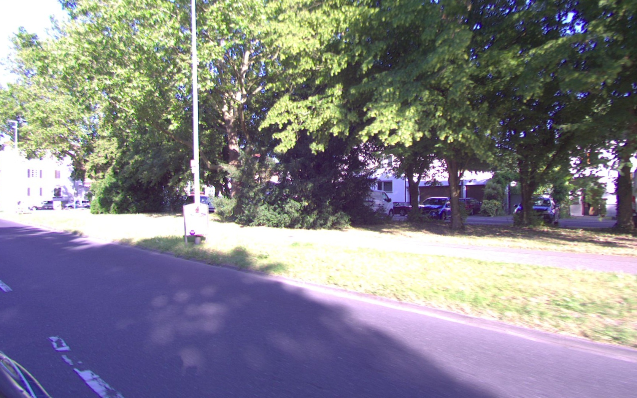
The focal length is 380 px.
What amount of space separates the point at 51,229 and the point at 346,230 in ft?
51.4

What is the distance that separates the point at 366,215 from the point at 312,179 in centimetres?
375

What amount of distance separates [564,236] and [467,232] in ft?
10.9

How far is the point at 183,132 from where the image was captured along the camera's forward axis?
28400 millimetres

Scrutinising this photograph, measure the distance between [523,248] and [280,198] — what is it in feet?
36.3

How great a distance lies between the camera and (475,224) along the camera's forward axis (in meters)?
19.3

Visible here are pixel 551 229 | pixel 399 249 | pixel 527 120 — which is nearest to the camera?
pixel 399 249

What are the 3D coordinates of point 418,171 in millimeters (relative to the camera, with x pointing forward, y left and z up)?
(21279, -5651, 1527)

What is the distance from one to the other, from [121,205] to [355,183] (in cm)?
2623

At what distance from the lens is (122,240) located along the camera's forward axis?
1327 centimetres

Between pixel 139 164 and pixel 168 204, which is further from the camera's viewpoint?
pixel 168 204

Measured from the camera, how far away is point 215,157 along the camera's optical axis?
82.9 feet

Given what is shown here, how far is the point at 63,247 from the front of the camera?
12.5 m

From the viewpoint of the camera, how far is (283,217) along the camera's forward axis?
1712cm

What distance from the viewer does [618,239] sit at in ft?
39.4

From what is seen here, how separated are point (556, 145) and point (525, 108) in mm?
4655

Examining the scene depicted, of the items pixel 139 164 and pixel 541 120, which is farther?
pixel 139 164

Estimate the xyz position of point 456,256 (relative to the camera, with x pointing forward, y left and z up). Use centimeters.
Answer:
(850, -310, -125)

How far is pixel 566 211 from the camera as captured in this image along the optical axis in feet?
35.7

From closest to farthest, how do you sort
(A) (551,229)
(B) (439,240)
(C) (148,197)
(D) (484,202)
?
(B) (439,240), (A) (551,229), (D) (484,202), (C) (148,197)

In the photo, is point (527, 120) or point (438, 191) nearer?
point (527, 120)

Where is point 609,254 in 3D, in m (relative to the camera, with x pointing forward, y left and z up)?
(8.94, -6.92, -1.28)

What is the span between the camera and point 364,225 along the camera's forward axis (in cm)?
1859
